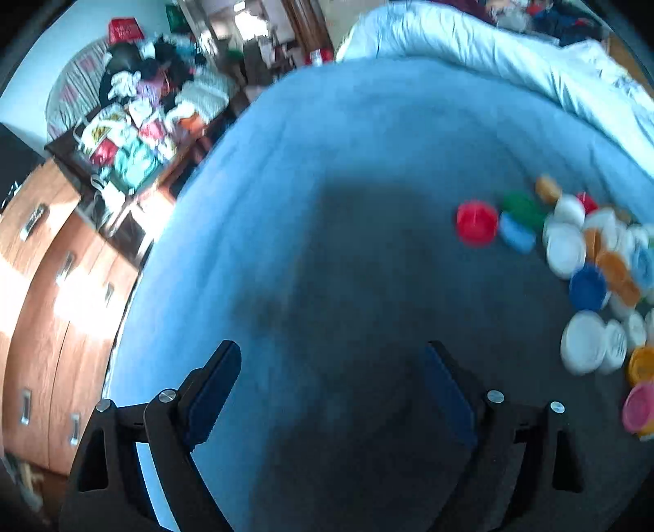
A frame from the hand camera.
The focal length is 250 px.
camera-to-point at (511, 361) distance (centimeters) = 10.1
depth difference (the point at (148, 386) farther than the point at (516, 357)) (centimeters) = 4.5
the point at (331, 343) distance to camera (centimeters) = 13.7
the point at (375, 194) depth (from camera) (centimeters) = 20.2
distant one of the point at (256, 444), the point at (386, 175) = point at (386, 175)
